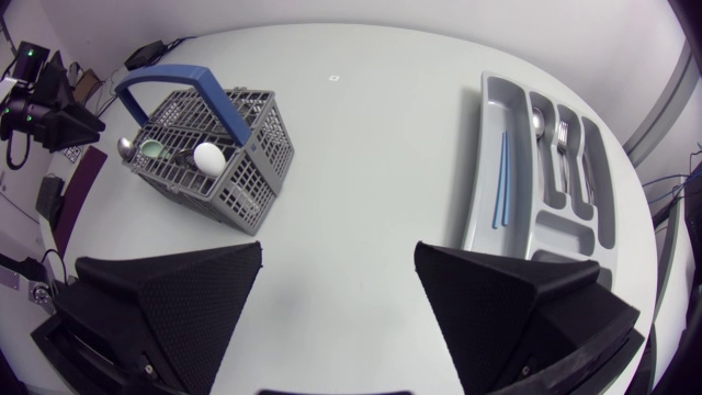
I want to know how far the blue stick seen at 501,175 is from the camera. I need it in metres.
0.31 metres
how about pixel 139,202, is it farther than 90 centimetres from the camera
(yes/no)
no
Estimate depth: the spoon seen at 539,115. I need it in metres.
0.33 metres
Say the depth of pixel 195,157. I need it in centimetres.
20 centimetres
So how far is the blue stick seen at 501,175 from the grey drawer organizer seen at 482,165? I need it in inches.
3 inches
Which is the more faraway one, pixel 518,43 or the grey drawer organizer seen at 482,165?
pixel 518,43
